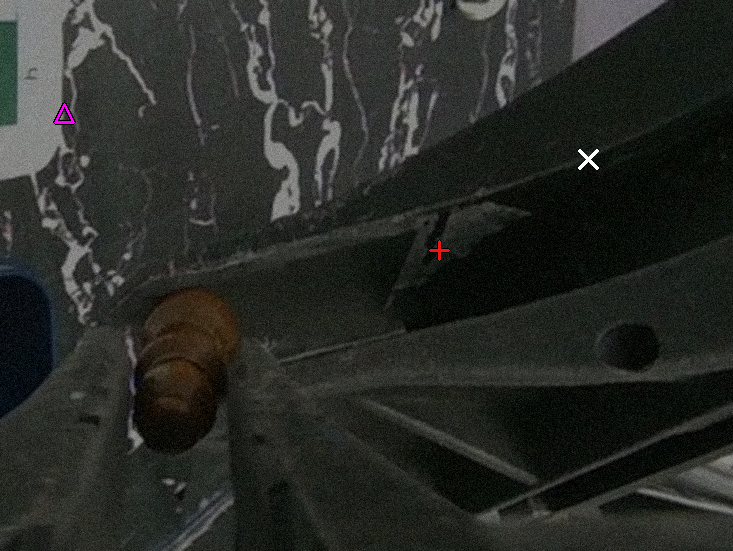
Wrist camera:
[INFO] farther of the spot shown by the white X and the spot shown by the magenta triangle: The spot shown by the magenta triangle
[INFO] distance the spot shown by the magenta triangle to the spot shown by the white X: 9.1 inches
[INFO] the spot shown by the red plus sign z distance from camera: 7.5 inches
